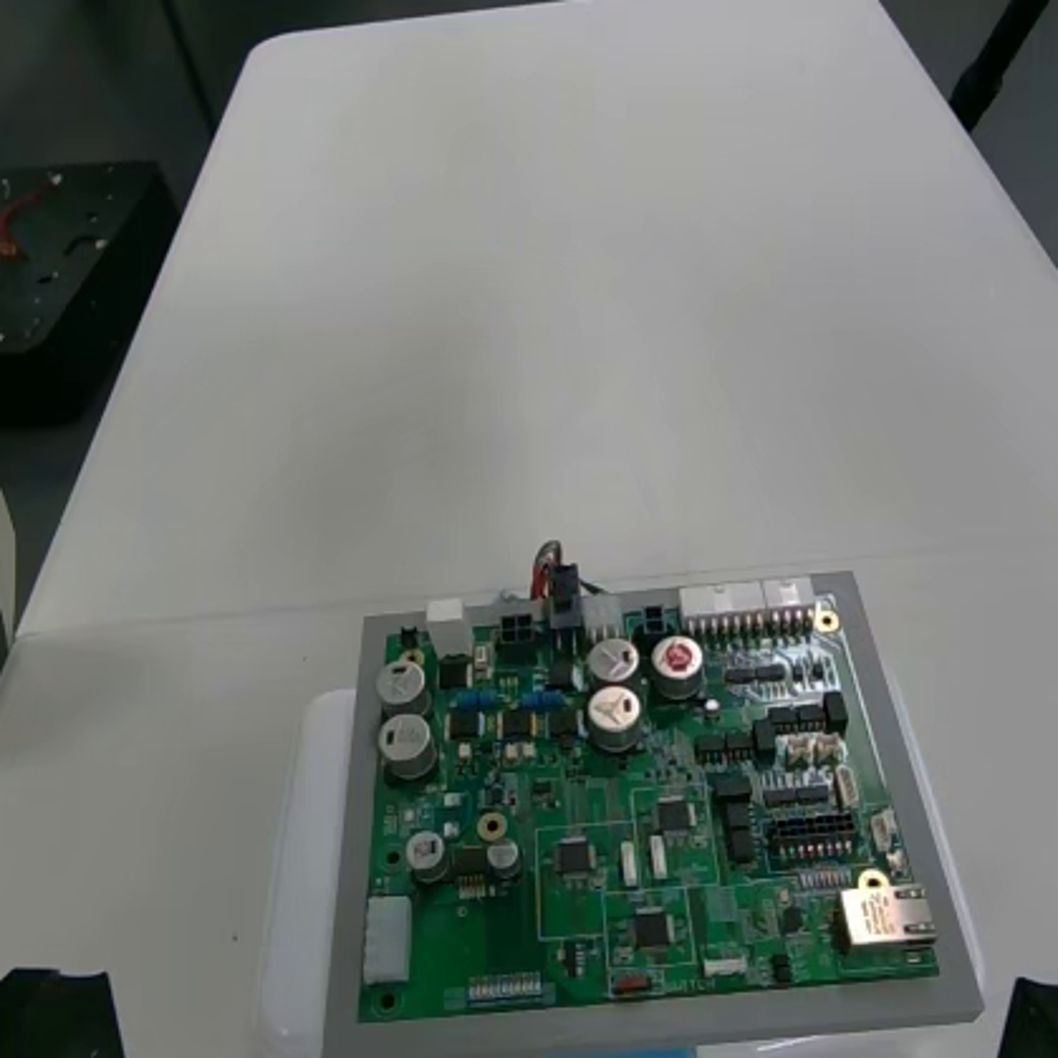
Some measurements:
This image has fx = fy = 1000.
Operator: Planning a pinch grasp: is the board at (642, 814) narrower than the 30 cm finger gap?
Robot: yep
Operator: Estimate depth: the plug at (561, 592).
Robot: 36.8 cm
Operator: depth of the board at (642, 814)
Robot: 32.5 cm
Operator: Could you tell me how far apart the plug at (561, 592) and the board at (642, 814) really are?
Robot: 8.7 cm
